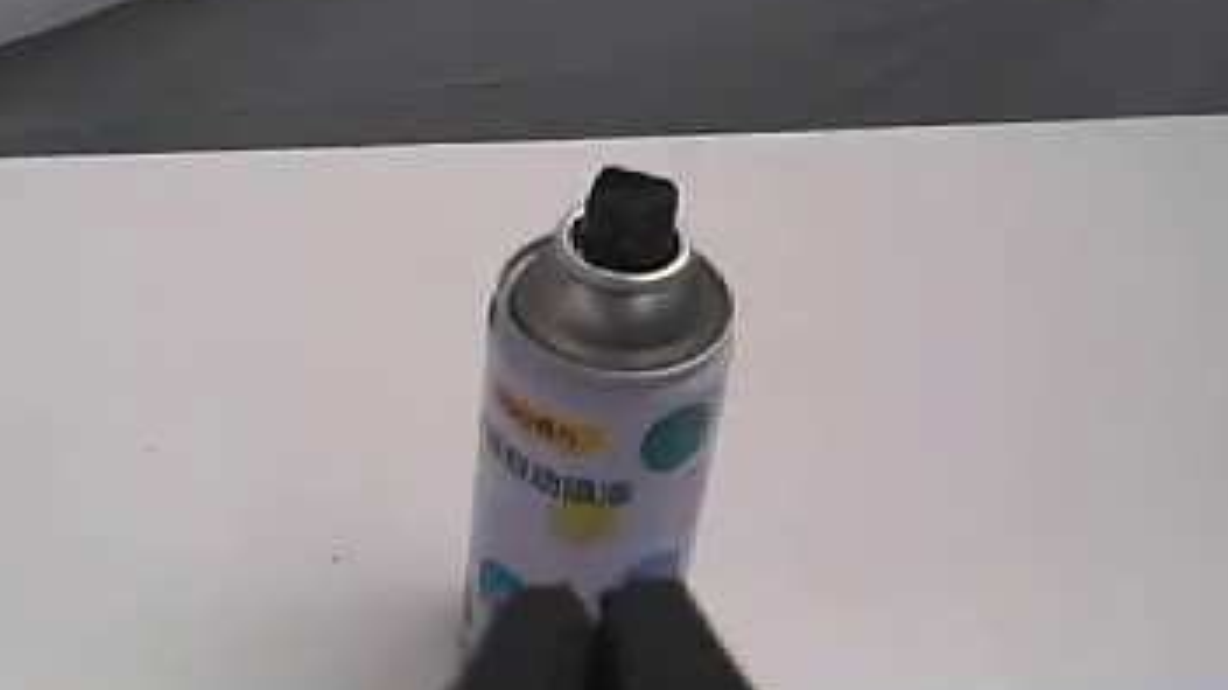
the black nozzle at x=627, y=236 physical width (centimeters) ... 2
